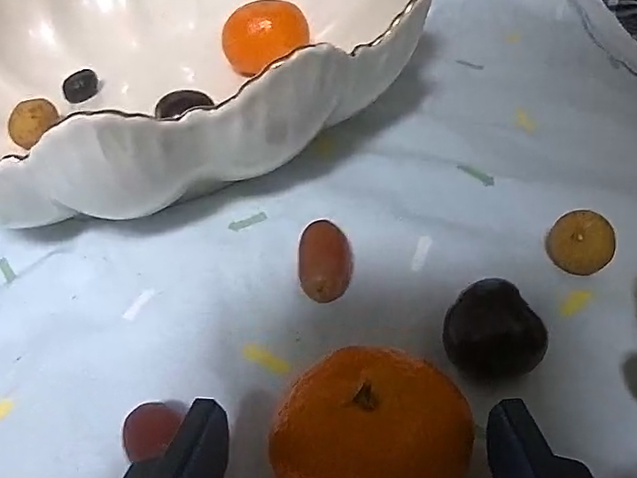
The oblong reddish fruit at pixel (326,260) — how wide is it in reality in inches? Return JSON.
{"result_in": 0.7}
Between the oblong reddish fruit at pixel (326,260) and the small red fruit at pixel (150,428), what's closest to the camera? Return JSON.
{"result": "small red fruit"}
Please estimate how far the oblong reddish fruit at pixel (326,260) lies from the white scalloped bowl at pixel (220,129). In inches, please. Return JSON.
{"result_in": 2.1}
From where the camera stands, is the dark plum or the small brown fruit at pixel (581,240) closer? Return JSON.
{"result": "dark plum"}
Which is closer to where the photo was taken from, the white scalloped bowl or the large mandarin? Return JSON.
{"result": "large mandarin"}
